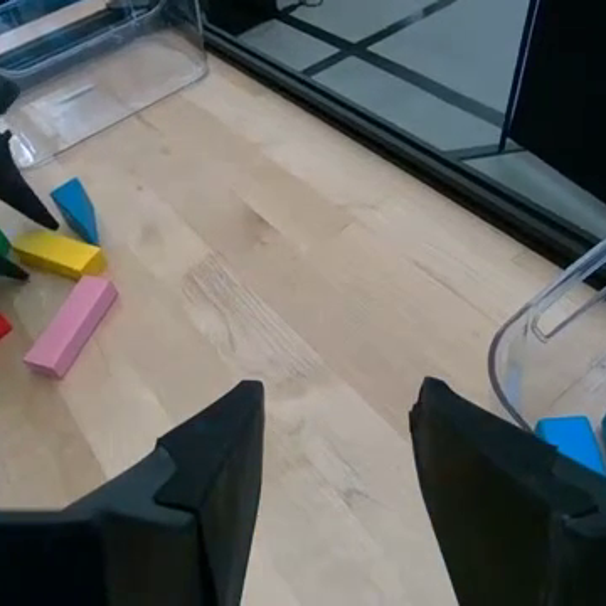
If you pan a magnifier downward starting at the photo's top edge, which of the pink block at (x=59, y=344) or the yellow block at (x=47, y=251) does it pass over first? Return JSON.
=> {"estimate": "the yellow block"}
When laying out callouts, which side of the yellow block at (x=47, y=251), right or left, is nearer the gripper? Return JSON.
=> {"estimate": "right"}
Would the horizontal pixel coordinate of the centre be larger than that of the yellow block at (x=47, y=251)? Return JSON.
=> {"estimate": "yes"}
